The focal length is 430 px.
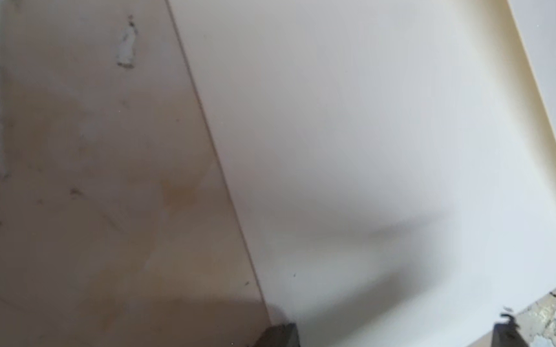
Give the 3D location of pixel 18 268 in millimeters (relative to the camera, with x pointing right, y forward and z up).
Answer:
(-41, 86, -13)

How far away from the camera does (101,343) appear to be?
0.307 feet

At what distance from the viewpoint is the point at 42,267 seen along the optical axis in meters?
0.09

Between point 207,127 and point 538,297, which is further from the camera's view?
point 538,297

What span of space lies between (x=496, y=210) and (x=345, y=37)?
65 mm

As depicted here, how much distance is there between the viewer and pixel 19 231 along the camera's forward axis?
0.279 feet

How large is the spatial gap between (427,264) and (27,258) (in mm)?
84

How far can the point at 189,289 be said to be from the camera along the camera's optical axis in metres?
0.10

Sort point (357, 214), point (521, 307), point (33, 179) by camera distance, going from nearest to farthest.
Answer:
point (33, 179) < point (357, 214) < point (521, 307)

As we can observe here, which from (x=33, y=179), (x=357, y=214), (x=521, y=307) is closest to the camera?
(x=33, y=179)

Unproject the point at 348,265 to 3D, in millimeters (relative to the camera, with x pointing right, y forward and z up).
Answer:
(18, 107, -20)

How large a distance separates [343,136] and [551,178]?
0.07m

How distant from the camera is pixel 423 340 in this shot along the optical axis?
0.394ft

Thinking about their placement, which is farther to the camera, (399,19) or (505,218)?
(505,218)

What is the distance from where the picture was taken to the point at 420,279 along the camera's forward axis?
4.48 inches

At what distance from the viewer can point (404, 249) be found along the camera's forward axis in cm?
11.0

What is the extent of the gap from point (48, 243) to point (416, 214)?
0.07 m

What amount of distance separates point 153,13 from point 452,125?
71mm

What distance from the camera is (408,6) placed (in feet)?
0.30

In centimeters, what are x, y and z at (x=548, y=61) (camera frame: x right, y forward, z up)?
(7.2, 10.1, 2.8)

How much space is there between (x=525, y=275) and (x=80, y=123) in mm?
125

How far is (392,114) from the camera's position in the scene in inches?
3.87

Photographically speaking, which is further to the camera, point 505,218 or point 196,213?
point 505,218
